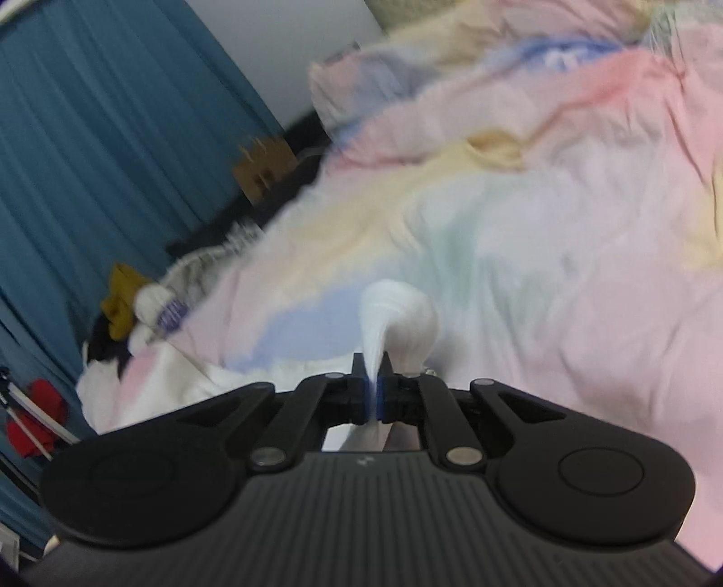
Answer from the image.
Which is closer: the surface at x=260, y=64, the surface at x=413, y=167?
surface at x=413, y=167
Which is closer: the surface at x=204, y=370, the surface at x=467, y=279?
surface at x=467, y=279
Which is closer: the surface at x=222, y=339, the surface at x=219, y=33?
surface at x=222, y=339
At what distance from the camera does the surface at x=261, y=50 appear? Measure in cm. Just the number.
137.8
